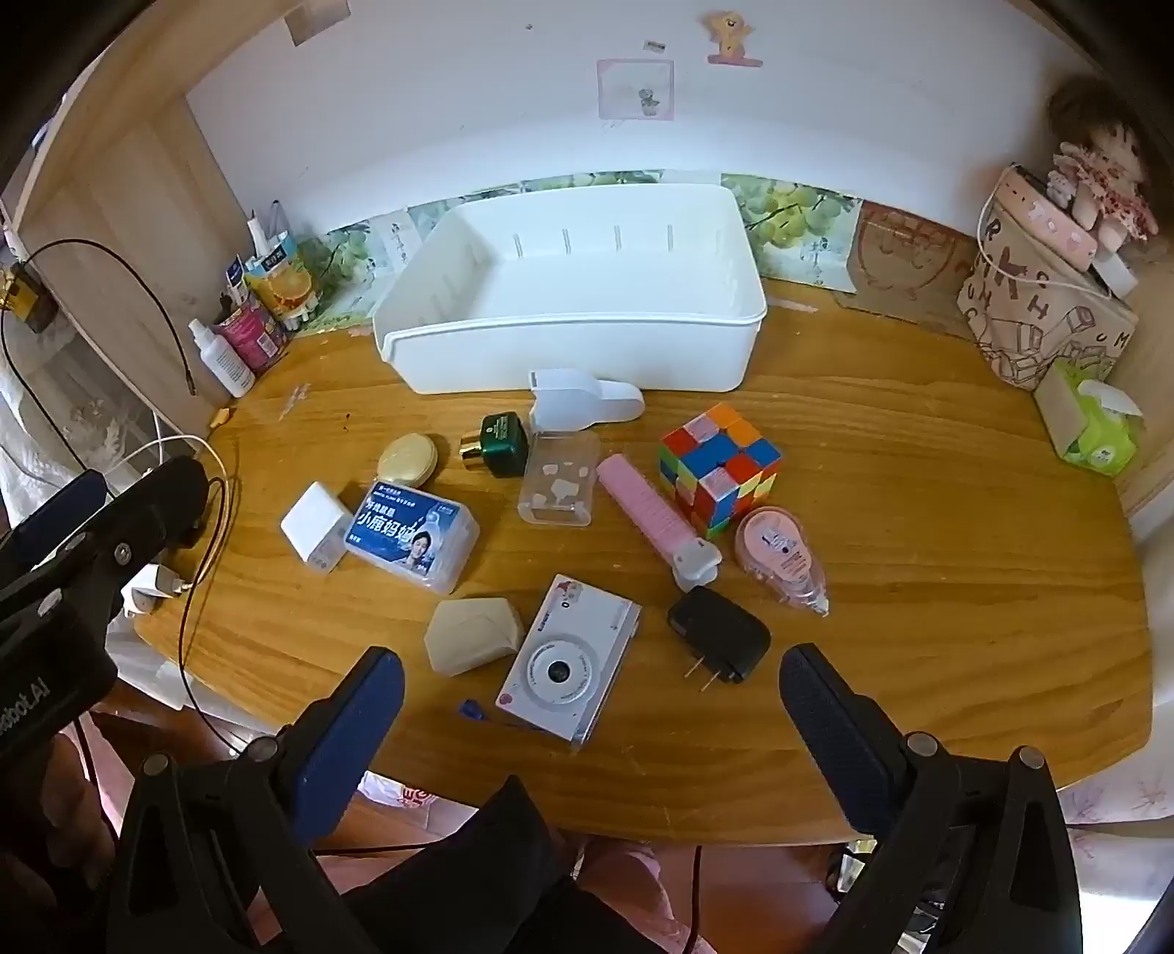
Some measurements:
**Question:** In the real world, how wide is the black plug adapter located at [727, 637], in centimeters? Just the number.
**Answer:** 3.8

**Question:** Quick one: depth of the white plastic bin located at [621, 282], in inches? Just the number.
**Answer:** 16.9

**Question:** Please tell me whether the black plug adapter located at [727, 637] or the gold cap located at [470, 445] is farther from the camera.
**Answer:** gold cap

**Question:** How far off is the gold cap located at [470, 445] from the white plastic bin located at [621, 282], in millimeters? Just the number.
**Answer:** 254

